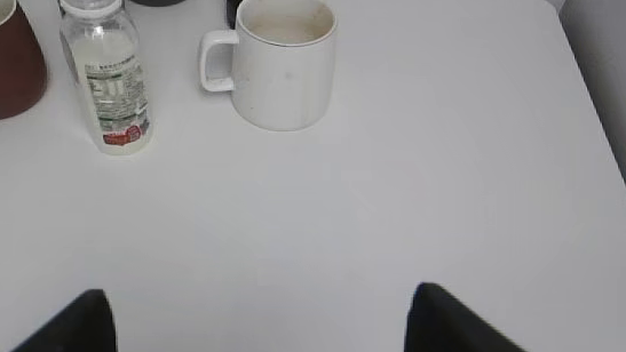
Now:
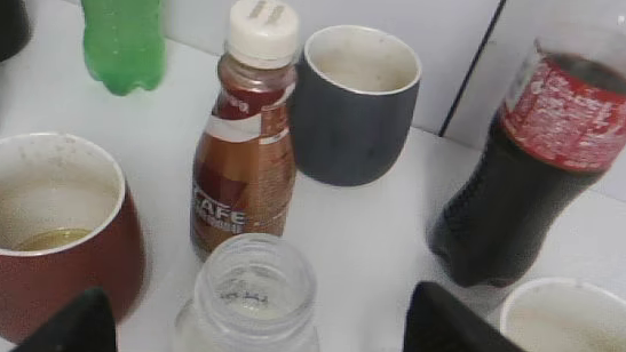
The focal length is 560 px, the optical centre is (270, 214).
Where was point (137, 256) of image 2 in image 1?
[37, 48]
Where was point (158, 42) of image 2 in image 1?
out of view
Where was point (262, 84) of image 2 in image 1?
out of view
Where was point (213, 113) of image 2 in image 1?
out of view
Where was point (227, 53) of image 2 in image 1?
out of view
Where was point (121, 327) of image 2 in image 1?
[42, 100]
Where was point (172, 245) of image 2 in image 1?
[61, 57]
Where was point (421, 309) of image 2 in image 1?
on the gripper
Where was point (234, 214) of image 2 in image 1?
hidden
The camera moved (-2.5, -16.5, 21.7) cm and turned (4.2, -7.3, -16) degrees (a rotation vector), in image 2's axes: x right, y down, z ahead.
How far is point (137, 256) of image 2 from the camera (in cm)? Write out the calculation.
Match in image 1: (37, 48)
Lens distortion: small
Corrected for the turn = (37, 48) rotated by (-4.2, 7.3, 16) degrees = (165, 52)
Disparity in y = 52 − 256 = -204 px
Pixels from centre = 52 − 214 = -162 px
Depth = (focal length × move down − pixels from centre × move ahead) / disparity = (560 × (-16.5) − (-162) × 21.7) / (-204) = (-9240 − (-3515.4)) / (-204) = -5724.6 / (-204) = 28.1 cm
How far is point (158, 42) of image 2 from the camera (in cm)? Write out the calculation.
Match in image 1: out of view, so can't triangulate
Depth ≈ 42.2 cm
